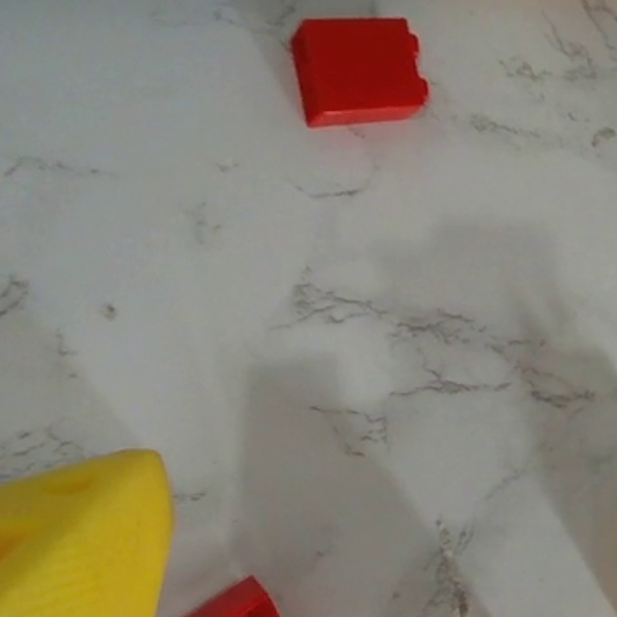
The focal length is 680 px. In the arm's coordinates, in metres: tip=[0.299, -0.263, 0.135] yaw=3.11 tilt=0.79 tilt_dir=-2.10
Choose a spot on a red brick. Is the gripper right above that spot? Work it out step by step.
Red brick: at (358, 72)
Spot straight below the gripper: (220, 431)
Offset right in the picture ≈ 0.034 m
Offset up in the picture ≈ 0.116 m
Picture right, in the arm's axes = (cos(yaw), sin(yaw)) = (cos(3.11), sin(3.11)) = (-1.000, 0.032)
Picture up, in the arm's axes = (-sin(yaw), cos(yaw)) = (-0.032, -1.000)
Move = offset right * picture right + offset up * picture up = 0.034 * (-1.000, 0.032) + 0.116 * (-0.032, -1.000) = (-0.038, -0.115) m
Target = tip + move = (0.299, -0.263) + (-0.038, -0.115) = (0.261, -0.378) m
Length of the move = sqrt((-0.038)^2 + (-0.115)^2) = 0.121 m
Lined up (within 0.02 m)? 0.121 >= 0.02, so no
